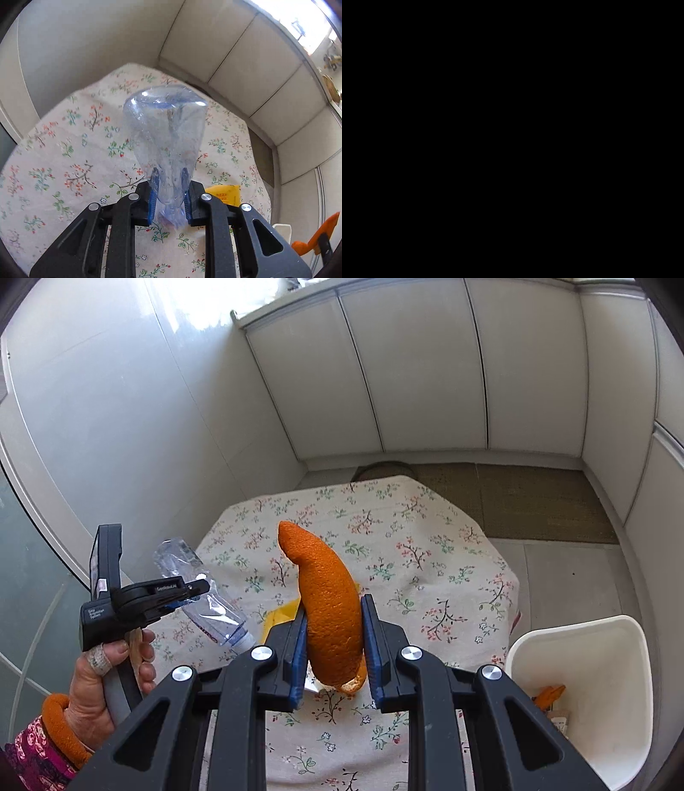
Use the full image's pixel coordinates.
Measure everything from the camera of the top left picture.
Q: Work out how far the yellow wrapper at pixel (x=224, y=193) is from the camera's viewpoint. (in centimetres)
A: 22.5 centimetres or so.
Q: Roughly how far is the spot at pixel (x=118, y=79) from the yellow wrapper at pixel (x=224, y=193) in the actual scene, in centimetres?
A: 35.3 centimetres
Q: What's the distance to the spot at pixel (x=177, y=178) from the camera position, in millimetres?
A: It's roughly 86 millimetres from the lens.
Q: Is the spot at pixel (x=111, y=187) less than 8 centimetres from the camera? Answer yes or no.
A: no
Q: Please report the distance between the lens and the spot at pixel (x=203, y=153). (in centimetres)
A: 26.0 centimetres, roughly.
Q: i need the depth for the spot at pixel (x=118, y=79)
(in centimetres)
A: Roughly 28.6 centimetres.
